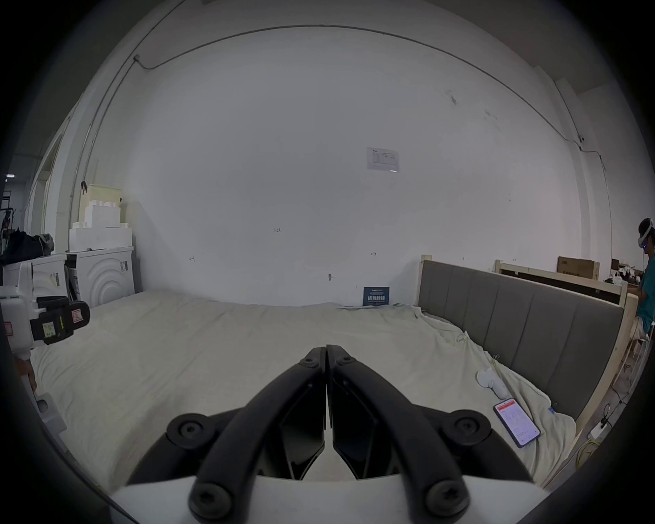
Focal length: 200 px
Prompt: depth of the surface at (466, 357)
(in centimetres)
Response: 51.5 cm

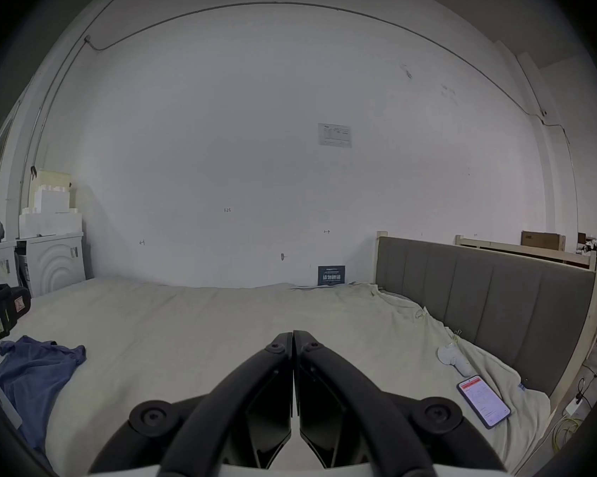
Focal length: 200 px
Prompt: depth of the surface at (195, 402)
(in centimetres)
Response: 4.9 cm

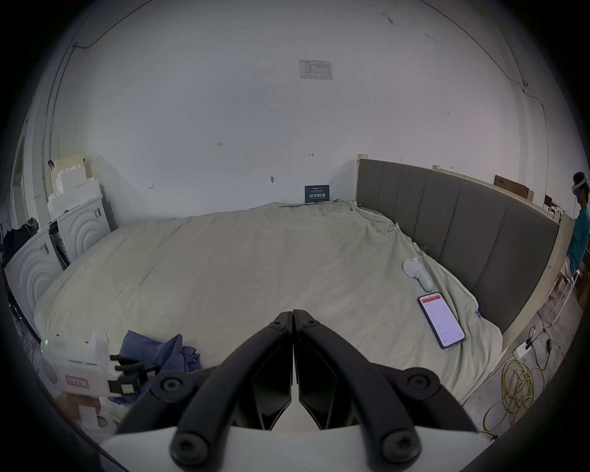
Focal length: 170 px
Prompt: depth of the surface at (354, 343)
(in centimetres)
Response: 30.4 cm

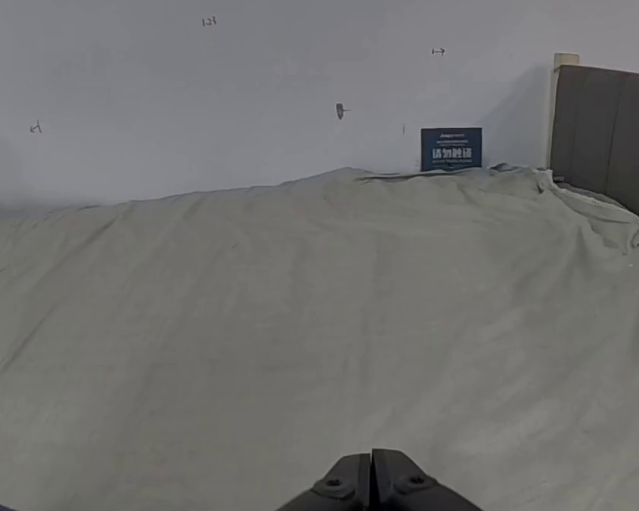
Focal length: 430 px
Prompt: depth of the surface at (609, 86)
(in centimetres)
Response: 70.6 cm

